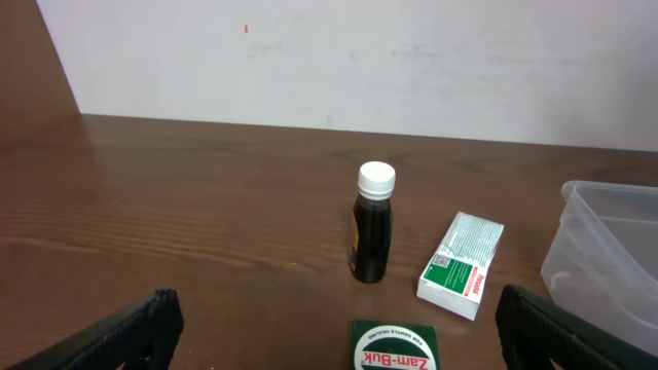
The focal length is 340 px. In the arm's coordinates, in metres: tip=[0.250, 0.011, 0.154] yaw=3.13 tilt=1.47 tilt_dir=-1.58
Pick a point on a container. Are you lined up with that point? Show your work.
Container: pixel (599, 268)
Where the gripper would land if lowered straight down: below the image
Gap right in the image: about 0.216 m
Gap up in the image: about 0.124 m
Image right, in the arm's axes = (cos(yaw), sin(yaw)) = (cos(3.13), sin(3.13)) = (-1.000, 0.012)
Image up, in the arm's axes = (-sin(yaw), cos(yaw)) = (-0.012, -1.000)
Move = gap right * image right + gap up * image up = 0.216 * (-1.000, 0.012) + 0.124 * (-0.012, -1.000) = (-0.217, -0.121) m
Target = tip + move = (0.250, 0.011) + (-0.217, -0.121) = (0.033, -0.110) m
Length of the move = sqrt((-0.217)^2 + (-0.121)^2) = 0.248 m
Lined up (within 0.02 m)? 0.248 >= 0.02, so no
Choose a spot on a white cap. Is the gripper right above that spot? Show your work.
White cap: pixel (375, 173)
Where the gripper would land if lowered straight down: below the image
Gap right in the image: about 0.037 m
Gap up in the image: about 0.168 m
Image right, in the arm's axes = (cos(yaw), sin(yaw)) = (cos(3.13), sin(3.13)) = (-1.000, 0.012)
Image up, in the arm's axes = (-sin(yaw), cos(yaw)) = (-0.012, -1.000)
Move = gap right * image right + gap up * image up = 0.037 * (-1.000, 0.012) + 0.168 * (-0.012, -1.000) = (-0.039, -0.168) m
Target = tip + move = (0.250, 0.011) + (-0.039, -0.168) = (0.211, -0.157) m
Length of the move = sqrt((-0.039)^2 + (-0.168)^2) = 0.172 m
Lined up (within 0.02 m)? 0.172 >= 0.02, so no
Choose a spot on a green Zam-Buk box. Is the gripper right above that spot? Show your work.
Green Zam-Buk box: pixel (392, 345)
Where the gripper would land if lowered straight down: below the image
Gap right in the image: about 0.050 m
Gap up in the image: about 0.078 m
Image right, in the arm's axes = (cos(yaw), sin(yaw)) = (cos(3.13), sin(3.13)) = (-1.000, 0.012)
Image up, in the arm's axes = (-sin(yaw), cos(yaw)) = (-0.012, -1.000)
Move = gap right * image right + gap up * image up = 0.050 * (-1.000, 0.012) + 0.078 * (-0.012, -1.000) = (-0.051, -0.077) m
Target = tip + move = (0.250, 0.011) + (-0.051, -0.077) = (0.199, -0.066) m
Length of the move = sqrt((-0.051)^2 + (-0.077)^2) = 0.092 m
Lined up (within 0.02 m)? 0.092 >= 0.02, so no
